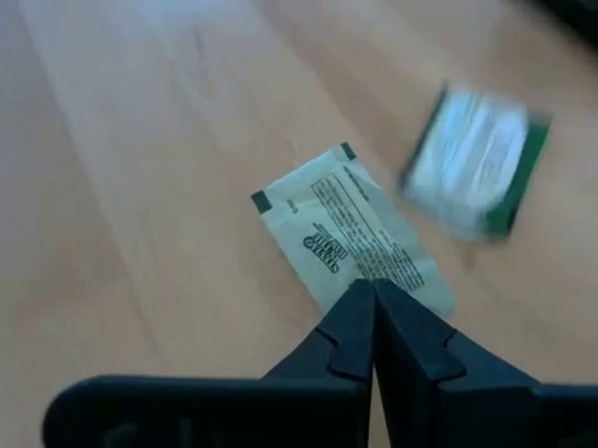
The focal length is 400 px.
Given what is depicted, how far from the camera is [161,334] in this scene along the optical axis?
0.129m

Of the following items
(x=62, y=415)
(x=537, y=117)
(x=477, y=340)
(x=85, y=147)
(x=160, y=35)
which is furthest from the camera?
(x=160, y=35)

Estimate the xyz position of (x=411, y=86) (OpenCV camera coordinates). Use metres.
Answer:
(0.045, -0.054, 0.157)

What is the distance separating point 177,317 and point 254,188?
0.051 metres

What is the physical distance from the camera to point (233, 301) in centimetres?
13.1

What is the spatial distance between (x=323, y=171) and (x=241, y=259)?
4.3 centimetres

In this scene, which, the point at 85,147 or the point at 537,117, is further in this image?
the point at 85,147

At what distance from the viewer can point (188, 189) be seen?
15.0 cm

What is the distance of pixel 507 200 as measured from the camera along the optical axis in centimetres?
12.9

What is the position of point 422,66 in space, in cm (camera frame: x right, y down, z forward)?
(5.0, -6.4, 16.0)

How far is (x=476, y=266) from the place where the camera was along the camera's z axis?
0.124 metres

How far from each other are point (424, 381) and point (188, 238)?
0.102m

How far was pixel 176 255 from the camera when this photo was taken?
0.140 m

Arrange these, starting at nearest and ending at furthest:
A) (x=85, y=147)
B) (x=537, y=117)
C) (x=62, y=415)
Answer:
(x=62, y=415) < (x=537, y=117) < (x=85, y=147)

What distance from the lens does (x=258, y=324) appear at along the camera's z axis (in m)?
0.126

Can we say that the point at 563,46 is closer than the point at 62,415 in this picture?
No

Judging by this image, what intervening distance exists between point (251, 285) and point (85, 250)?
0.062m

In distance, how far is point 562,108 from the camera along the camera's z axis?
0.144 meters

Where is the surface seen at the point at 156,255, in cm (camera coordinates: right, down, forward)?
(-4.9, 1.1, 14.1)

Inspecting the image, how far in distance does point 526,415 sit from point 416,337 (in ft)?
0.118

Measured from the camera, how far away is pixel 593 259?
12.0 cm

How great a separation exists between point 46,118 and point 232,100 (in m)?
0.079

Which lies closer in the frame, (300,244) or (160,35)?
(300,244)
